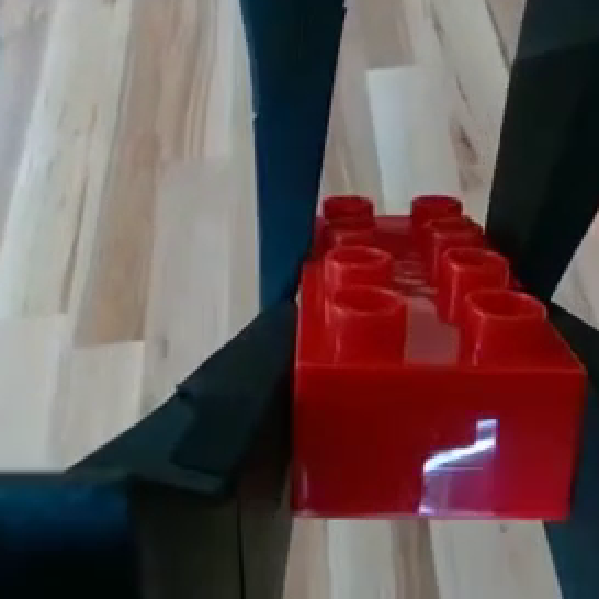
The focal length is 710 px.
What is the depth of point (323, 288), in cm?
9.8
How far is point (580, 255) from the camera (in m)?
0.373
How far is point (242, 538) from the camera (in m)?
0.061
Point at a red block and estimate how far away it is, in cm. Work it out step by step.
Location: (437, 369)
Edges: (297, 355), (576, 358)
Size in pixels = √((576 − 297)² + (358 − 355)²) = 279 px
Physical size ≈ 3.2 cm
Depth = focal length × physical size ÷ size in pixels = 710 × 3.2 ÷ 279 = 8.1 cm
